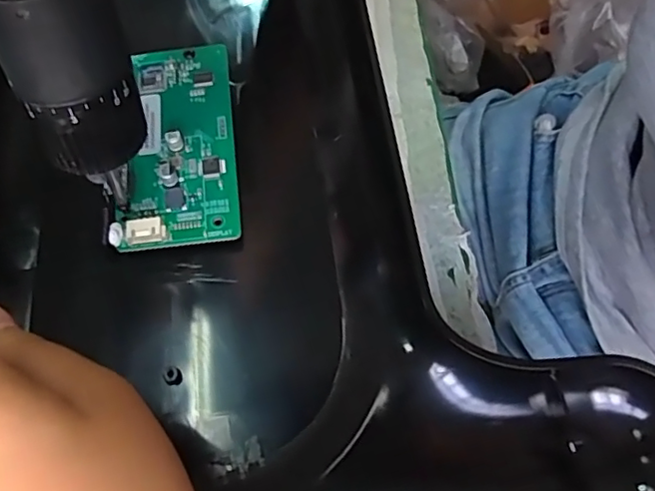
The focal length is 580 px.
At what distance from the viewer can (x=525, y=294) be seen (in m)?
0.409

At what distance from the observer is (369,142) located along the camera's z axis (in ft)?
0.756

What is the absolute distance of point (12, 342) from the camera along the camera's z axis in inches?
5.77

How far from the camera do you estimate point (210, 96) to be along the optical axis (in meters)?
0.235

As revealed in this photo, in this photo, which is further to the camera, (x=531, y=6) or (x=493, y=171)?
(x=531, y=6)

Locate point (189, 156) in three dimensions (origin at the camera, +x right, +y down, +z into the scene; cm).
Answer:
(-5.5, -3.5, 22.3)

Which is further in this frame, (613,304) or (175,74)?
(613,304)

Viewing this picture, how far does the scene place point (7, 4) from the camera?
0.120 m

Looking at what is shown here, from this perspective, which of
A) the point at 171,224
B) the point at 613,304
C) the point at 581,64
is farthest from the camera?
the point at 581,64

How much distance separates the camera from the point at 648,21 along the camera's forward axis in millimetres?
245

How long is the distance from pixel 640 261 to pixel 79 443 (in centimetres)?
32.7

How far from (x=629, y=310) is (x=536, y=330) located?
60mm

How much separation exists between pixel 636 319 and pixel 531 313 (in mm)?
60

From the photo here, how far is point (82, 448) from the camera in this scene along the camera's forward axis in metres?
0.117

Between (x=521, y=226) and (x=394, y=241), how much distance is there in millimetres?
240

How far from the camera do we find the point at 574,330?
1.298 ft

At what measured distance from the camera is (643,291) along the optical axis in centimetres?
35.9

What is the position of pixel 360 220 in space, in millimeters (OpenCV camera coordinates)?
(12, -10, 221)

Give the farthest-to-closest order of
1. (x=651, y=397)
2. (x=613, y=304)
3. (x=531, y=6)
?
(x=531, y=6) → (x=613, y=304) → (x=651, y=397)

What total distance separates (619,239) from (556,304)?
6.2cm

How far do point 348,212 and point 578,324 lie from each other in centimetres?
23.4

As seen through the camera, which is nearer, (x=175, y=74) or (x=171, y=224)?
(x=171, y=224)

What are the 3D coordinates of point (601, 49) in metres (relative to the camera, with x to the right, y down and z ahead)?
(0.397, -0.292, 0.911)
